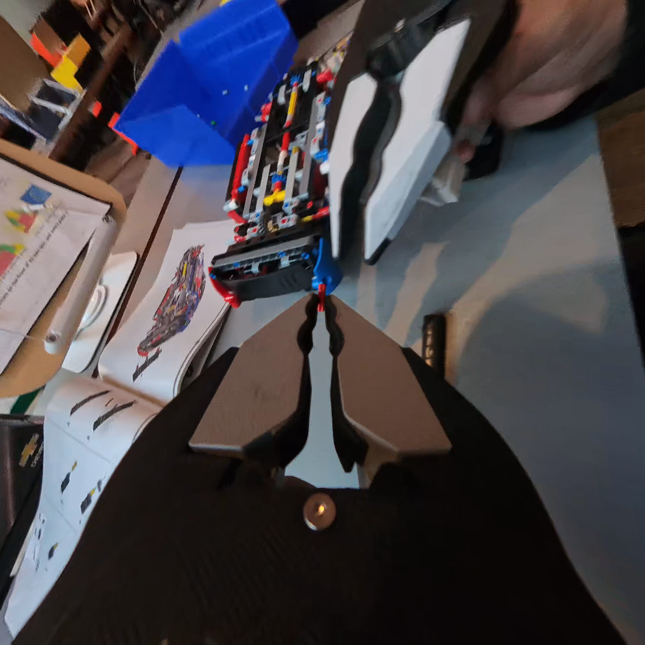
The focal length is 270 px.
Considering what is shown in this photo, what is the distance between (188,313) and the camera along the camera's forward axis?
33.7 centimetres

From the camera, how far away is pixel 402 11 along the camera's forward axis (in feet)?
0.429

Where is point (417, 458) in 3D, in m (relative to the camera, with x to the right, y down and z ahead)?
(0.022, 0.031, 0.062)

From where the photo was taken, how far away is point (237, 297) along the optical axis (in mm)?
248

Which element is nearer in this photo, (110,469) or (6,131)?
(110,469)

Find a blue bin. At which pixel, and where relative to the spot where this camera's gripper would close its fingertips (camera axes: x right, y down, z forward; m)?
(209,90), offset (-0.241, -0.480, 0.426)

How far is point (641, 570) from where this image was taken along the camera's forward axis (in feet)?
0.391

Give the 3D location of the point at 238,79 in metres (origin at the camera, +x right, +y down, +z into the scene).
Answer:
(-0.159, -0.462, 0.514)

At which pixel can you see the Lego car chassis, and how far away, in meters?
[279,185], 0.245 meters

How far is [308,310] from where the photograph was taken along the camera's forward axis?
11.7cm

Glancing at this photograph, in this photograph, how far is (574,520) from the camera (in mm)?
133

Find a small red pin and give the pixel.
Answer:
(320, 296)

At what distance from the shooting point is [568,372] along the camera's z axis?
0.506 feet

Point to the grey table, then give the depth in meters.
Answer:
[523,314], 0.175 meters

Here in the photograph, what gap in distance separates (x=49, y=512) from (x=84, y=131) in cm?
197.4

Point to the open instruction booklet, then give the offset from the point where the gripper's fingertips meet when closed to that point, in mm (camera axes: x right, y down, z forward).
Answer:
[174, 307], offset (-195, -5, 206)

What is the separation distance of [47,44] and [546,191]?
5.138 m

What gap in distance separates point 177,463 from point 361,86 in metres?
0.191

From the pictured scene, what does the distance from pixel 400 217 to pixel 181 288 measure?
0.340 meters

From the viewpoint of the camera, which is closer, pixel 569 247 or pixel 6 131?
pixel 569 247

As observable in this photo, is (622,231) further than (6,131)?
No

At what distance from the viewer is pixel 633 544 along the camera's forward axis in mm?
123
